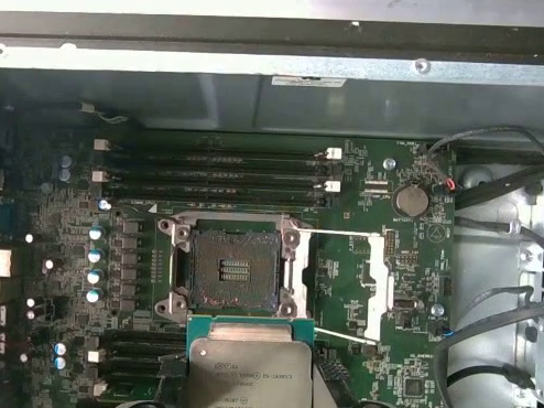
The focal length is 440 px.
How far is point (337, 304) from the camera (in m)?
0.289
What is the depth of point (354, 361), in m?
0.288
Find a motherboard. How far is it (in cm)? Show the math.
Location: (149, 232)
Opposite edges: (23, 271), (450, 278)
Size in the image = sqrt((450 - 23)**2 + (278 - 271)**2) = 427 px
Physical size ~ 28.4 cm
Distance from the camera = focal length * physical size / size in the image = 440 * 28.4 / 427 = 29.3 cm
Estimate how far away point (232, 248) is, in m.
0.288
